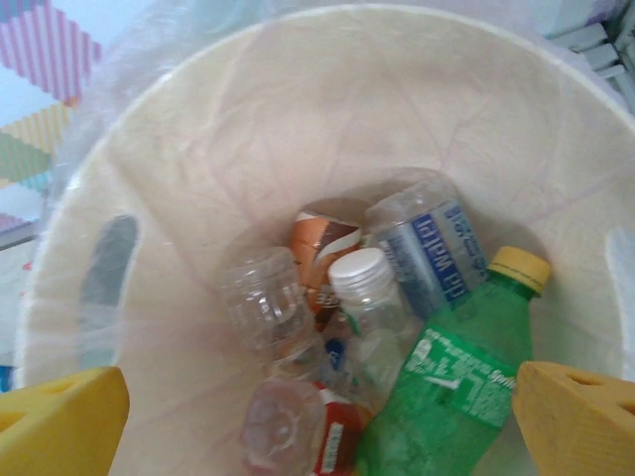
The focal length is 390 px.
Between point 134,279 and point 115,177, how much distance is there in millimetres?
70

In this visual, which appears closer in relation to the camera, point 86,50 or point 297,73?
point 297,73

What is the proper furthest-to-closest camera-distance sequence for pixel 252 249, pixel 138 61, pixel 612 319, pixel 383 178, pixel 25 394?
pixel 252 249 > pixel 383 178 > pixel 138 61 > pixel 612 319 > pixel 25 394

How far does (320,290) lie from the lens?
0.333 metres

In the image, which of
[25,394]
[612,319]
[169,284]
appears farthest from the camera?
[169,284]

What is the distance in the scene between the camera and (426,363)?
0.211 m

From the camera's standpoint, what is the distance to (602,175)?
0.141 meters

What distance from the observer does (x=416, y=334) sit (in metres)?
0.258

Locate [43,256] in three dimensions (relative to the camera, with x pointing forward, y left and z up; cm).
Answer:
(18.4, 12.9, -0.8)

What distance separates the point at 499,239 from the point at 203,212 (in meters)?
0.205

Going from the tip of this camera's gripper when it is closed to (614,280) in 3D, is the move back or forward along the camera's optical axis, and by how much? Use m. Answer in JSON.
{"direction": "forward", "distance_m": 0.058}

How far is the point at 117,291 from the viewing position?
0.227 metres

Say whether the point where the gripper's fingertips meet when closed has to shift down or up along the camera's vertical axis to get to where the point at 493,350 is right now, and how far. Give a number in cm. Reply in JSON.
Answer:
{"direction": "down", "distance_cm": 2.2}

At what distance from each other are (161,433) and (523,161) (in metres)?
0.245

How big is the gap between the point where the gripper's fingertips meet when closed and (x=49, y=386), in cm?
5.8

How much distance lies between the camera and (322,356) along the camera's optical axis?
0.299 meters

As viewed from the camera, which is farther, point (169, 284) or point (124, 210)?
point (169, 284)

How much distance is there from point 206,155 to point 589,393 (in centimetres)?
22.9

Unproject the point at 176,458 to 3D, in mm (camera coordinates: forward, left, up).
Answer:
(224, 79, -127)

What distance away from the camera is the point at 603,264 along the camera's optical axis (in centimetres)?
15.5

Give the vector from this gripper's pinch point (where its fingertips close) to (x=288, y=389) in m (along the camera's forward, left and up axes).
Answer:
(0.141, 0.016, -0.055)

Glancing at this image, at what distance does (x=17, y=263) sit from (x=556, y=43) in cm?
80.4

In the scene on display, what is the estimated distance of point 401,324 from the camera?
0.856ft

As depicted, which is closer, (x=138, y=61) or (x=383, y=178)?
(x=138, y=61)

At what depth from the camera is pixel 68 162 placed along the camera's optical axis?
19.0 centimetres

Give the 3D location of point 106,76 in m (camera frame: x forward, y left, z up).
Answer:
(0.178, 0.095, 0.075)

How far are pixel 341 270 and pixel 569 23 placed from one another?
1.395 ft
